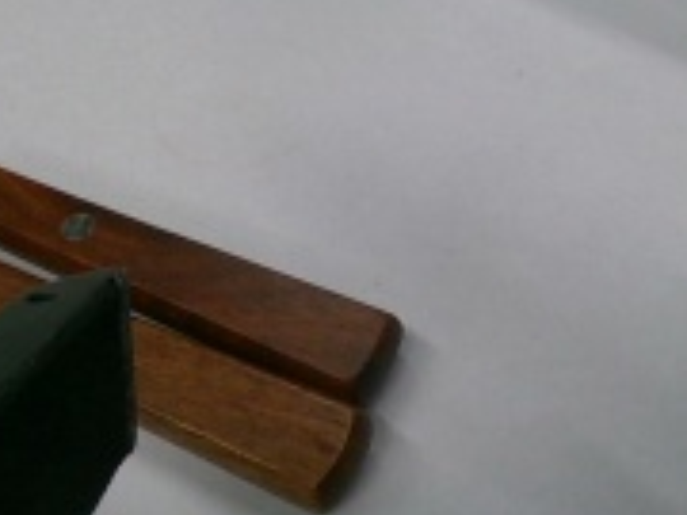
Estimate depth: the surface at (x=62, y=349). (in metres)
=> ~0.074 m
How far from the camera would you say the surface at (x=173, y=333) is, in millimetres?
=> ~133 mm
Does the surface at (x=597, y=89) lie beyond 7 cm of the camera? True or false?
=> true
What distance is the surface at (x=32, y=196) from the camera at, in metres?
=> ~0.155 m
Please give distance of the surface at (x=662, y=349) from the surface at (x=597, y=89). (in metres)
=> ~0.060 m
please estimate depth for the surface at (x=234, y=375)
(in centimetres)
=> ~12.7 cm
